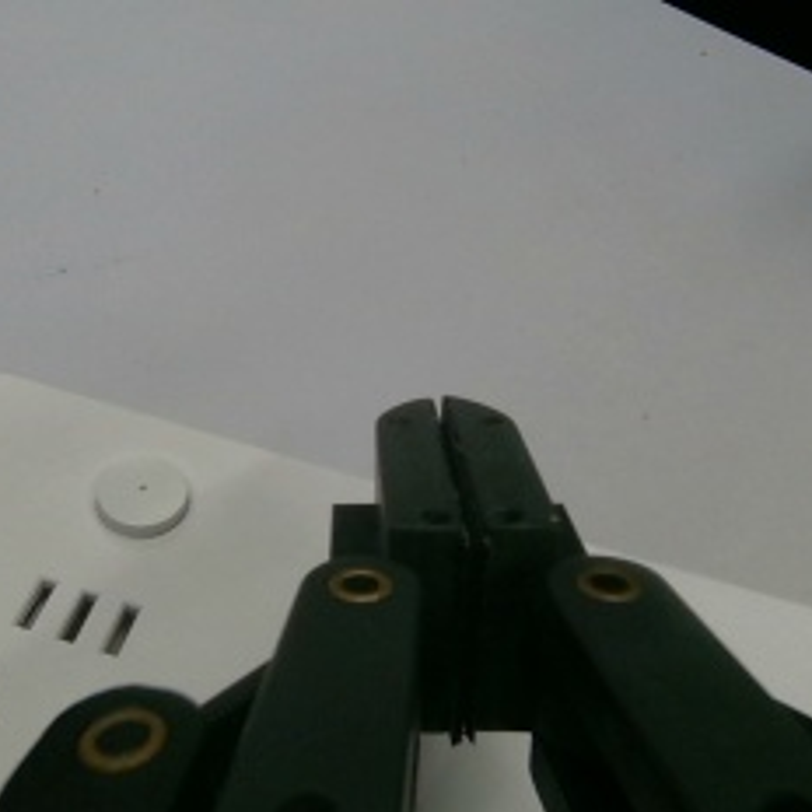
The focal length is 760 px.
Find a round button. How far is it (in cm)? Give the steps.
Pixel: (141, 488)
Endpoints: (96, 497), (190, 497)
Apparent size = 190 - 96 = 94 px
True size ≈ 1.4 cm
Depth = focal length · true size / apparent size = 760 · 1.4 / 94 = 11.3 cm
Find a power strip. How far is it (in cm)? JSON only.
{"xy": [43, 551], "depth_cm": 11.1}
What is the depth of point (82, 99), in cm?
25.4
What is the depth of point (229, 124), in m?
0.261
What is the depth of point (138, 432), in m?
0.129
